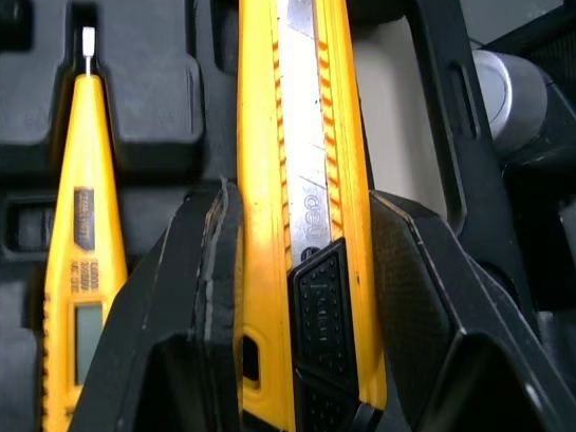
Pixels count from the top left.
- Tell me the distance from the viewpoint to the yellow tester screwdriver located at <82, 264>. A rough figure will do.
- About 0.09 m.
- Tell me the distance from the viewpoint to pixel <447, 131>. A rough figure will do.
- About 0.13 m.
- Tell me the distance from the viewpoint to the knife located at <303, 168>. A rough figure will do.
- About 0.10 m.
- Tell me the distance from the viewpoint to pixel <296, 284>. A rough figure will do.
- About 0.09 m.
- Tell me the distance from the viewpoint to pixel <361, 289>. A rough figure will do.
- About 0.09 m.
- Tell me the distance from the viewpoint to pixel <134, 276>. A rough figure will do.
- About 0.07 m.
